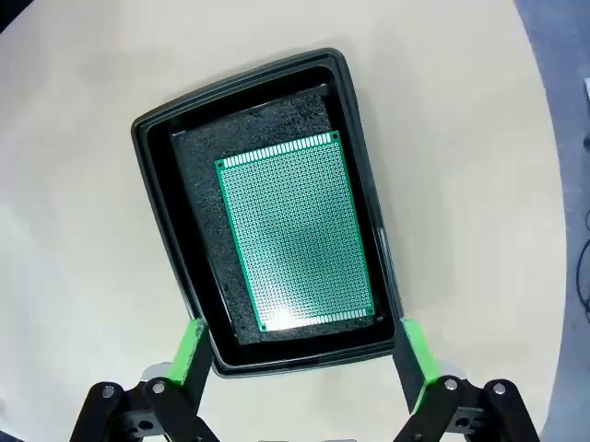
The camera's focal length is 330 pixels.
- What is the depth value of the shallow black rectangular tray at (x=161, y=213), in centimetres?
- 20.0 centimetres
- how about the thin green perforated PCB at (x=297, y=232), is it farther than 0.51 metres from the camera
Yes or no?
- no
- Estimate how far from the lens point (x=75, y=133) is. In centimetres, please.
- 22.7 centimetres
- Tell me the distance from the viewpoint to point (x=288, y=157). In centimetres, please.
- 19.9 centimetres
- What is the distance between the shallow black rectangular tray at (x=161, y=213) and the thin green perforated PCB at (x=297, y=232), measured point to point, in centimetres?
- 8.8 centimetres
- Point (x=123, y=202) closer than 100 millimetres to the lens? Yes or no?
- no
